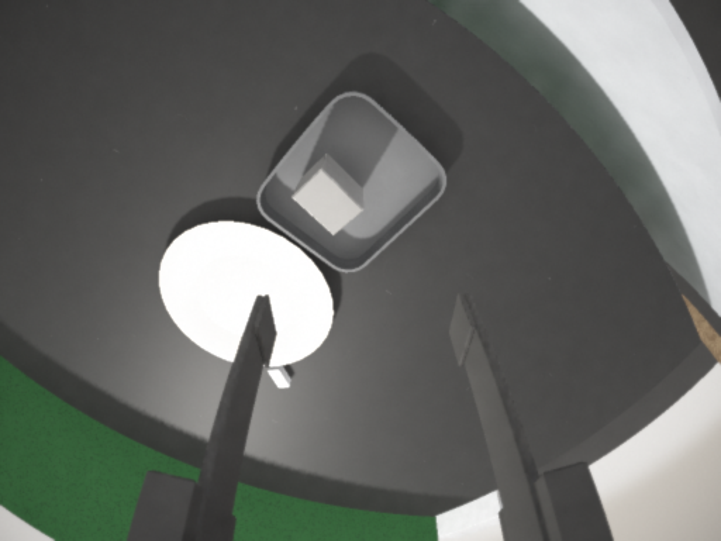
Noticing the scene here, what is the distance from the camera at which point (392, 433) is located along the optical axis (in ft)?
2.09

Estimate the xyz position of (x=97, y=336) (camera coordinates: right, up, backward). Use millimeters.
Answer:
(-503, -125, -489)

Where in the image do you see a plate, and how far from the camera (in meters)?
[230,281], 0.413 meters

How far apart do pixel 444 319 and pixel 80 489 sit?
1024mm

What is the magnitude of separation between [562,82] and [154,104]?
576mm

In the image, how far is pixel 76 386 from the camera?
1.985ft

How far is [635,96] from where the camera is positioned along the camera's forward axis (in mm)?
257

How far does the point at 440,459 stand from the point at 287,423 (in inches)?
15.92

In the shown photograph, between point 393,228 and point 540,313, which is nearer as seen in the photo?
point 393,228

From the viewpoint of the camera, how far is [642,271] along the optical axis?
0.41m

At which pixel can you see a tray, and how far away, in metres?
[371, 165], 0.334 metres

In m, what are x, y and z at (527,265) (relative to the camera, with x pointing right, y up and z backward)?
(0.224, 0.007, -0.408)

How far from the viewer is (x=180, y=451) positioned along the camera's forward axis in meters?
0.74

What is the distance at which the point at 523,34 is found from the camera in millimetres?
349

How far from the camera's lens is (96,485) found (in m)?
0.57

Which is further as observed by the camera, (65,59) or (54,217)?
(54,217)

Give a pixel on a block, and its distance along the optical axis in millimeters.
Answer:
(330,195), 290 millimeters

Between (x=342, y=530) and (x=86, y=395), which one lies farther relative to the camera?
(x=342, y=530)

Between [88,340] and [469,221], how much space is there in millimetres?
712

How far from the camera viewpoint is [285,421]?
61.2cm
